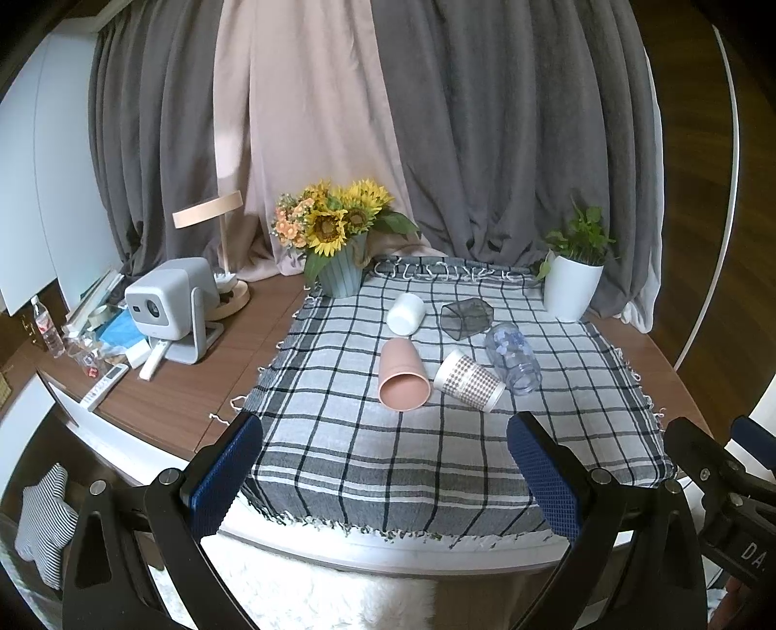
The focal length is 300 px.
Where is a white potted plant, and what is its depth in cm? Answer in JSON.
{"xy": [572, 267], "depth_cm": 53.3}
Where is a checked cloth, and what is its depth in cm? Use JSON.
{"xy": [435, 469], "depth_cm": 34.5}
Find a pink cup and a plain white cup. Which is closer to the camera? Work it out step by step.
Pink cup: at (402, 384), depth ≈ 44.1 cm
Plain white cup: at (408, 311), depth ≈ 55.8 cm
Compare the depths: 44.1 < 55.8
Closer to the camera: pink cup
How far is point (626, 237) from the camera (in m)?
0.499
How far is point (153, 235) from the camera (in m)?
0.761
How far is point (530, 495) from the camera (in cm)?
29.8
